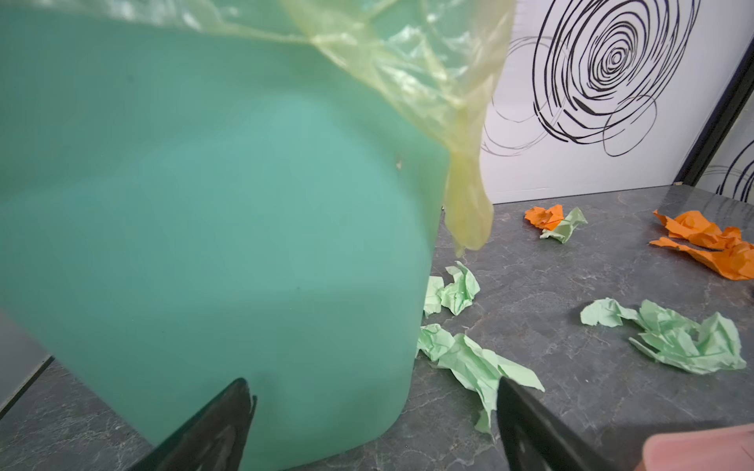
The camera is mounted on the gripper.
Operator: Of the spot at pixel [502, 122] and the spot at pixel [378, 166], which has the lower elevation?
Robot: The spot at pixel [502, 122] is lower.
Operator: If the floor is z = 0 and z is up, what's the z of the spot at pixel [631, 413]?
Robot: Its height is 0.000 m.
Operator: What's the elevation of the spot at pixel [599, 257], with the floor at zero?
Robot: It's 0.000 m up.
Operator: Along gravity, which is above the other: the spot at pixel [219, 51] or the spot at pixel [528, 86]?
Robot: It's the spot at pixel [219, 51].
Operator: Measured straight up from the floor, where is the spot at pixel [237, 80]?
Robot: Its height is 0.224 m.
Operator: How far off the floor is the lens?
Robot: It's 0.225 m up.
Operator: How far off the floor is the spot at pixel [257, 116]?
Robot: It's 0.217 m up.
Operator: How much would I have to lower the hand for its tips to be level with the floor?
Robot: The tips are 0.133 m up.
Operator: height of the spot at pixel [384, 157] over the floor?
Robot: It's 0.204 m up.
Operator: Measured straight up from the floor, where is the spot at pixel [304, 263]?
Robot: Its height is 0.170 m.
